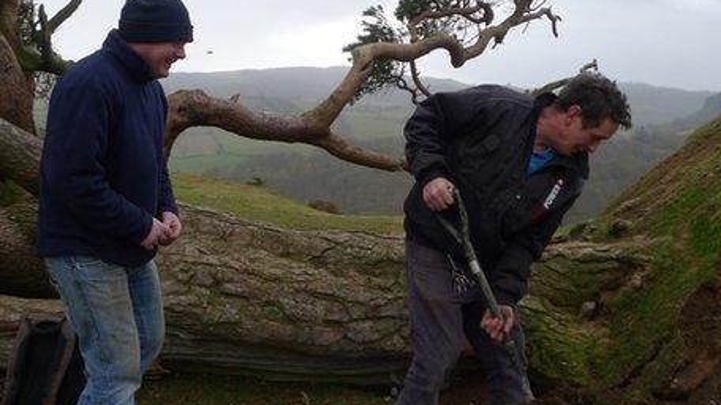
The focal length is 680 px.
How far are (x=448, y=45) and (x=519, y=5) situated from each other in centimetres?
365

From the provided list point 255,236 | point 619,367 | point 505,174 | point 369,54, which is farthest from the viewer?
point 369,54

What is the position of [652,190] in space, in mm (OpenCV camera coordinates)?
(2454, -100, 5633)

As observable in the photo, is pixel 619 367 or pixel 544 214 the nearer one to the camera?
pixel 544 214

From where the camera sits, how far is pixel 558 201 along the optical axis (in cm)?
341

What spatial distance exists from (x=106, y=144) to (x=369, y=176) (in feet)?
141

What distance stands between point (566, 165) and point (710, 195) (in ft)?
6.30

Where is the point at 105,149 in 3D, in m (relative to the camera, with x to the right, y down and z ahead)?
(-1.05, -0.22, 2.86)

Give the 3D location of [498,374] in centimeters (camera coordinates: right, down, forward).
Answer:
(75, 93, 369)

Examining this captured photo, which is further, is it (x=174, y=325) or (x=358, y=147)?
(x=358, y=147)

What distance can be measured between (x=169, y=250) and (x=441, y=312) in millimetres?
2118

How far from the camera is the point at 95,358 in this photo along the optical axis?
10.4ft

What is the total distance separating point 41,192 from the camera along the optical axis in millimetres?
3022

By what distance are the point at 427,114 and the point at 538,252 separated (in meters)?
0.93

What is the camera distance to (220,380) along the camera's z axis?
468cm

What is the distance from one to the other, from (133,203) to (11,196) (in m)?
4.94

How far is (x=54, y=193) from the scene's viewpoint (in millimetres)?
2892

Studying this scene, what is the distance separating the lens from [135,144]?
302 cm

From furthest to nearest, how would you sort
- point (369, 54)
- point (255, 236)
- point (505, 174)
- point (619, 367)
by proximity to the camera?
point (369, 54), point (255, 236), point (619, 367), point (505, 174)

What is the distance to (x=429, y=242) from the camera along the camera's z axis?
350cm

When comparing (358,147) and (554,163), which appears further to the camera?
(358,147)

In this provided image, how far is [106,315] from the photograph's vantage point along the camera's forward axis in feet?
10.2

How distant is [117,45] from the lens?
2.96 m
